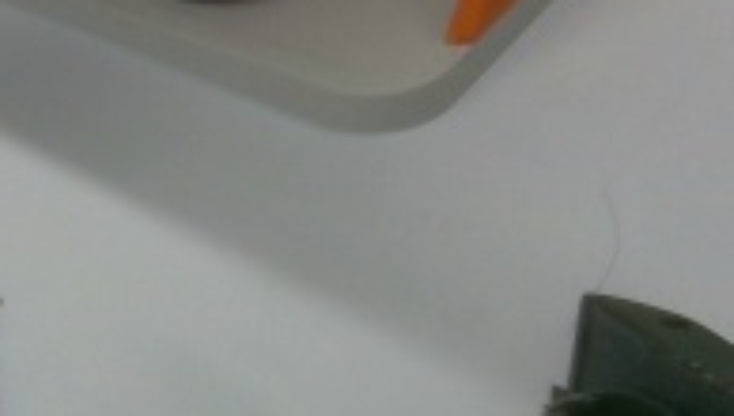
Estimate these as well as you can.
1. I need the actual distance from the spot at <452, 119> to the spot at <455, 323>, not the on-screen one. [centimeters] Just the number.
6.7
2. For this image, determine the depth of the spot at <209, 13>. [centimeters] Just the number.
25.1
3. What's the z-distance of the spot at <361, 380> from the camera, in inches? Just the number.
6.7
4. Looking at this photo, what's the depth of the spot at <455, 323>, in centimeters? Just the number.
17.9
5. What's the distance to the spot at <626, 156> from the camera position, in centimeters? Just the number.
21.4
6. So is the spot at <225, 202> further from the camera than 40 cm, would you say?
Nope
